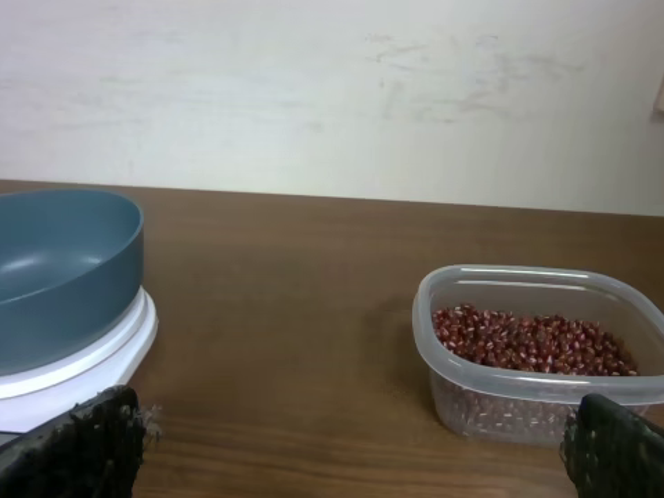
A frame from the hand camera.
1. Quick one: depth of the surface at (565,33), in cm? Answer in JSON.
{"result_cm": 49.9}
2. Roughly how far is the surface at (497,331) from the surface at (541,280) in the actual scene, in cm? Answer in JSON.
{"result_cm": 5.2}
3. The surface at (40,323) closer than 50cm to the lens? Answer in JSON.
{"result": true}
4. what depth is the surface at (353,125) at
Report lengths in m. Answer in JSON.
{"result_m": 0.582}
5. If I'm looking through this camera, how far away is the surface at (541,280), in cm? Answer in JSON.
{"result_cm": 32.1}
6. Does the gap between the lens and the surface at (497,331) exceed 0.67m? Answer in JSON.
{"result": false}
